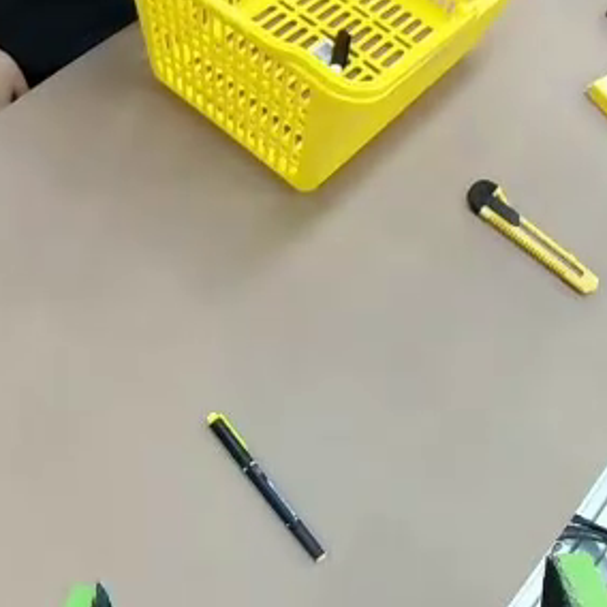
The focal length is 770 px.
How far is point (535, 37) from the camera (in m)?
0.780
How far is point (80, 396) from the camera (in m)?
0.564
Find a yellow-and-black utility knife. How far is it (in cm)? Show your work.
Pixel: (486, 197)
Edge pixels: (471, 187), (596, 287)
Size in pixels = √((596 - 471)² + (287 - 187)²) = 160 px
True size ≈ 14.6 cm
Distance from the camera = focal length · true size / size in pixels = 770 · 14.6 / 160 = 70.3 cm
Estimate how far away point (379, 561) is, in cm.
55.3
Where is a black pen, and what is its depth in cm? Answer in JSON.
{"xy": [221, 426], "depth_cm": 56.3}
